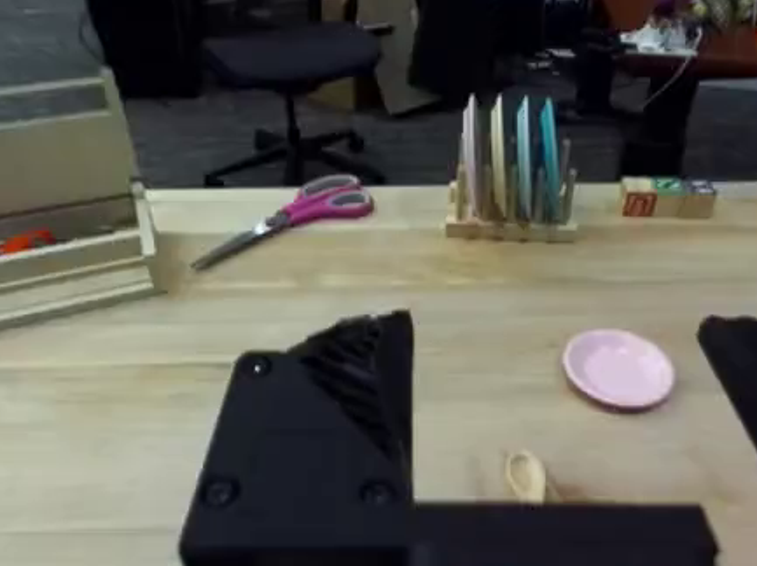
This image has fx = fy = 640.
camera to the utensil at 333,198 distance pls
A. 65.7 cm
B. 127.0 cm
A. 65.7 cm
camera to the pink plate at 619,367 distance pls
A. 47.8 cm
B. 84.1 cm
A. 47.8 cm
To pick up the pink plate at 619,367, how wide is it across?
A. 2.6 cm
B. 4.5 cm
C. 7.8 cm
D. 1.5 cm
C. 7.8 cm
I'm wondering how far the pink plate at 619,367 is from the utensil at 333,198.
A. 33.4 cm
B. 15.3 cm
A. 33.4 cm
